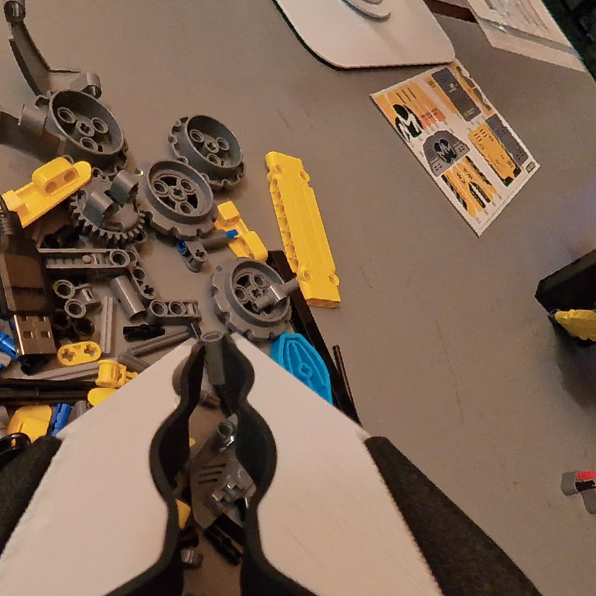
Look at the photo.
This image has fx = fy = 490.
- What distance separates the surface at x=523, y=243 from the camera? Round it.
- I'd estimate 0.44 m.
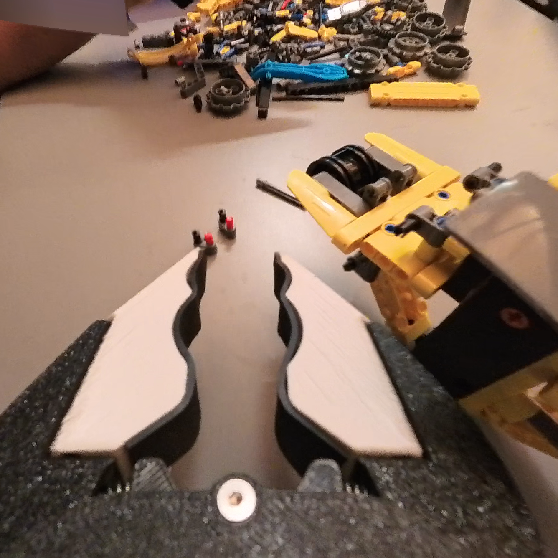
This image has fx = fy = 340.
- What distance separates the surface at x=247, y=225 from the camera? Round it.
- I'd estimate 0.23 m.
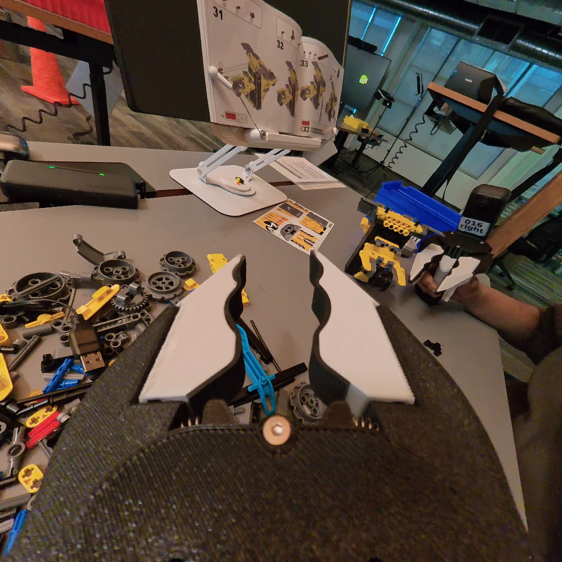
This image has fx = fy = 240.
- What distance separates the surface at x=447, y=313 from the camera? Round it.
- I'd estimate 0.46 m.
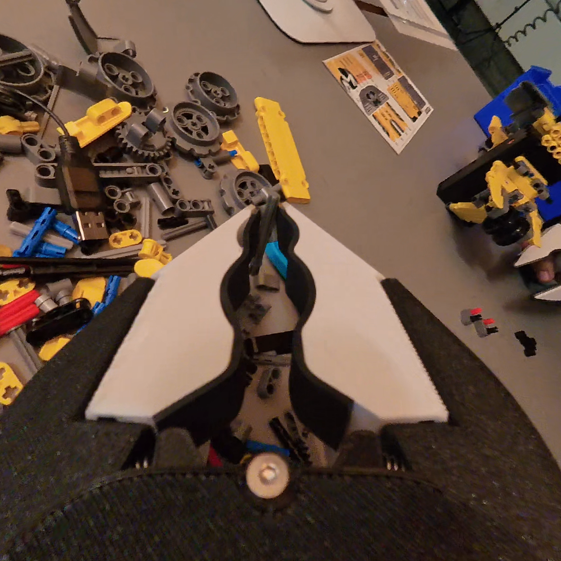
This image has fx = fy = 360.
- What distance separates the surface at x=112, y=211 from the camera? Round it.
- I'd estimate 0.17 m.
